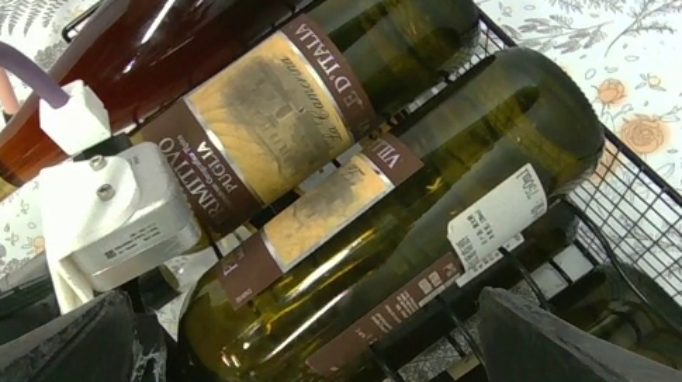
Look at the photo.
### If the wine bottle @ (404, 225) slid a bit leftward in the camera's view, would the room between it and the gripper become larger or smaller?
smaller

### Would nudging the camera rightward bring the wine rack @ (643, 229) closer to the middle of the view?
yes

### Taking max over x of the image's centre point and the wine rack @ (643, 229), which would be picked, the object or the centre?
the object

